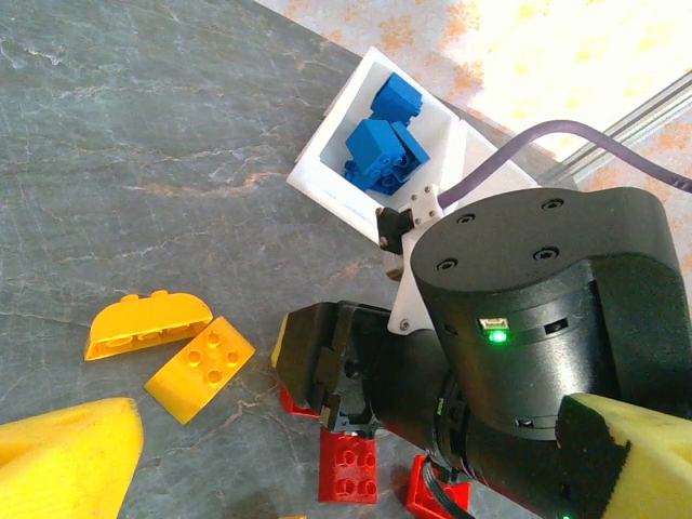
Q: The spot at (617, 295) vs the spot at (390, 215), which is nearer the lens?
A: the spot at (617, 295)
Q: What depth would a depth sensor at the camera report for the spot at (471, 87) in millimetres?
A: ~680 mm
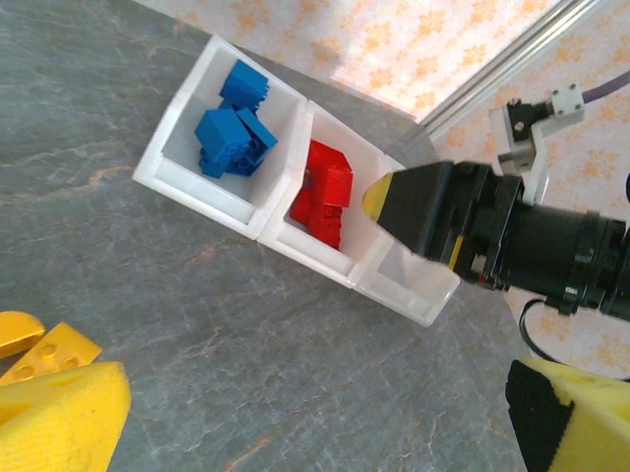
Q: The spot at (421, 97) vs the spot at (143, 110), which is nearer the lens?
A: the spot at (143, 110)
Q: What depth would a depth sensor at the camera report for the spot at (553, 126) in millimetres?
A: ~242 mm
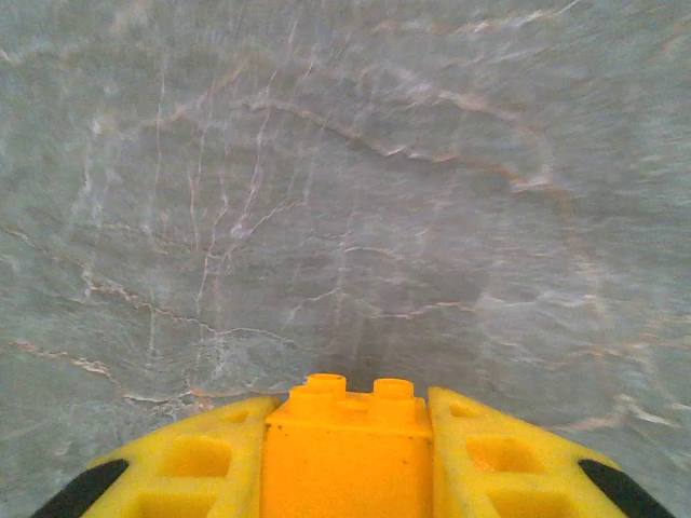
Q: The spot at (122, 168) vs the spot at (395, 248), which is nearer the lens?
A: the spot at (395, 248)
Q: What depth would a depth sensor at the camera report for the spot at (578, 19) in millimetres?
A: ~128 mm
